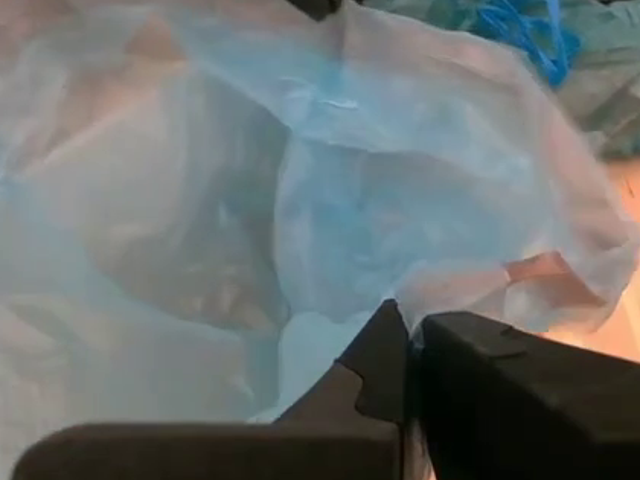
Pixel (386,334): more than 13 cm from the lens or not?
Nope
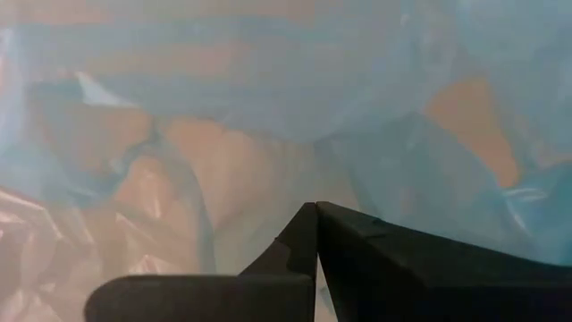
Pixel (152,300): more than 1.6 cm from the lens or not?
Yep
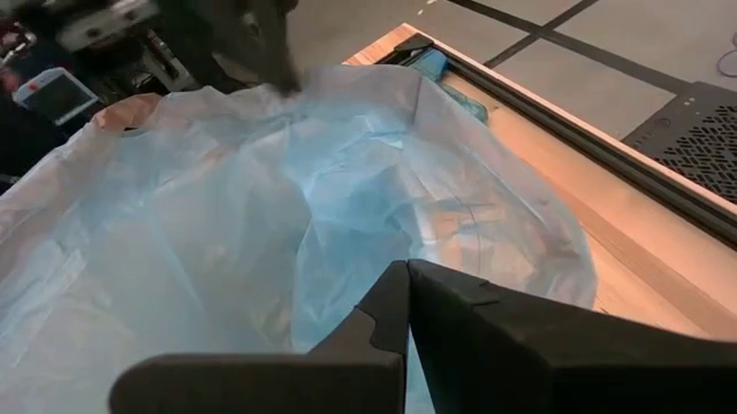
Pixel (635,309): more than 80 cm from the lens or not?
Nope
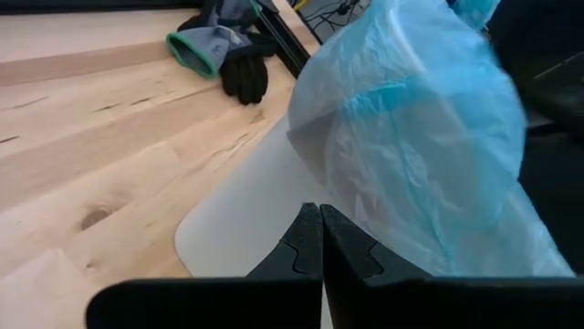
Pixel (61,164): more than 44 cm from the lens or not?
Nope
